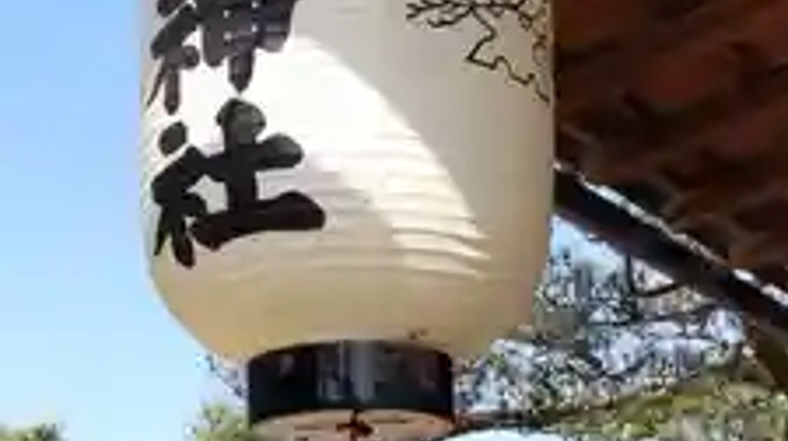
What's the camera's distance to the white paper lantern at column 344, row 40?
294.7 cm

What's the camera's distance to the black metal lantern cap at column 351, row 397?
286.9 cm

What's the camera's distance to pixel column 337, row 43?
294.5 cm

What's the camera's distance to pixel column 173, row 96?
304.4 cm

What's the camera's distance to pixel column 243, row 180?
296.4 cm

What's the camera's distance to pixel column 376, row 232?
290.8 cm

